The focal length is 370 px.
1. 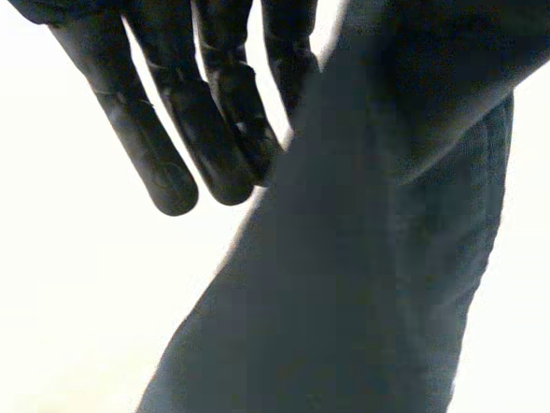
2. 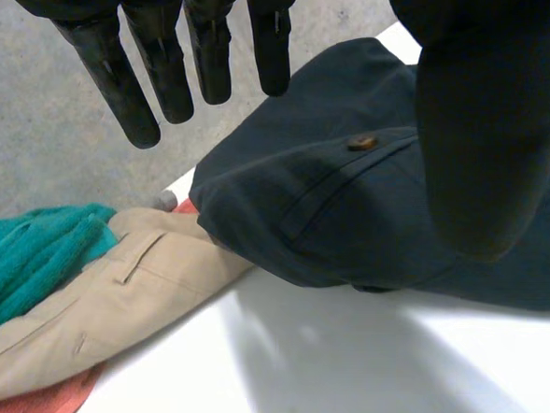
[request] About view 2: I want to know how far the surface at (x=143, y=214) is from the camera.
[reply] about 39.6 cm
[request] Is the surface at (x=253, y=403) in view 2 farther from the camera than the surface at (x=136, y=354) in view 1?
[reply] no
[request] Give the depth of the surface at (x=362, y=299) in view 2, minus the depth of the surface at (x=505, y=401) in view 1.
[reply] -13.9 cm
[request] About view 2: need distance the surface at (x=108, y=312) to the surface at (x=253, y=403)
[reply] about 13.4 cm
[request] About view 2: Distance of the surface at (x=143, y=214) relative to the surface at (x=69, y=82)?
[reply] about 34.6 cm
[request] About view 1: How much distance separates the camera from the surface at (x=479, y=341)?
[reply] about 45.0 cm
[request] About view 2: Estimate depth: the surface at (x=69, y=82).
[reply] about 59.2 cm
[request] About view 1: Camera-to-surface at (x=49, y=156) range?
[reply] about 54.4 cm
